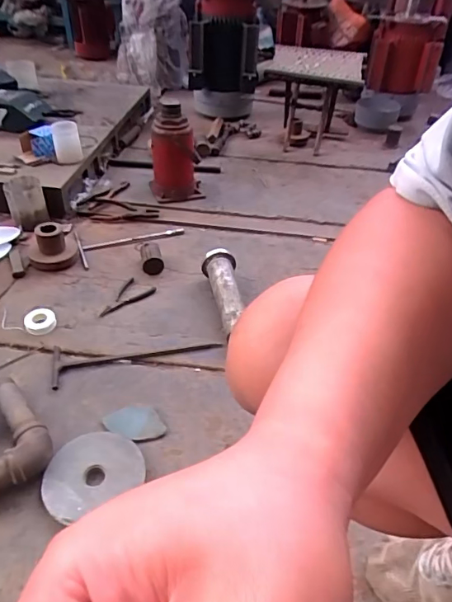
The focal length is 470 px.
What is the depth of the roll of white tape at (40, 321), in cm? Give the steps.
Endpoints: (23, 321), (57, 321)
True size: about 7.5 cm
Apparent size = 57 - 23 = 34 px
Distance from the camera = focal length * true size / apparent size = 470 * 7.5 / 34 = 103.7 cm
